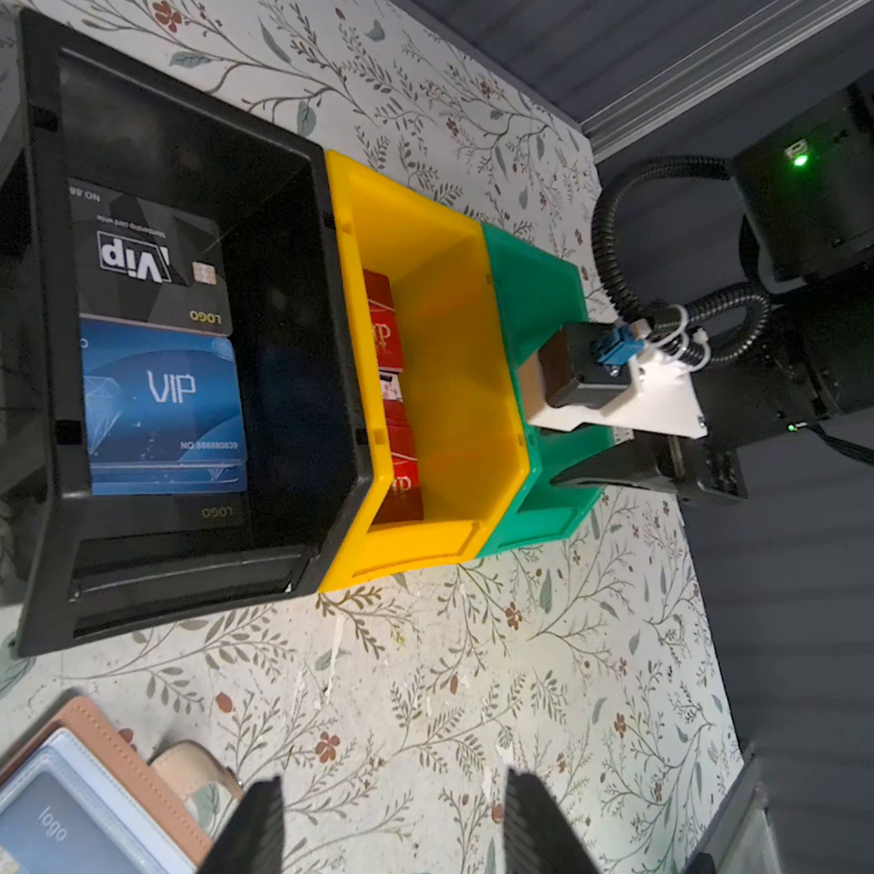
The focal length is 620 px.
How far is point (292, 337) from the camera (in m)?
0.272
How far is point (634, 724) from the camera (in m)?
0.524
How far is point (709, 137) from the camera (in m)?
0.697
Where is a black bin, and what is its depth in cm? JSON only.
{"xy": [235, 172], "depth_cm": 26.0}
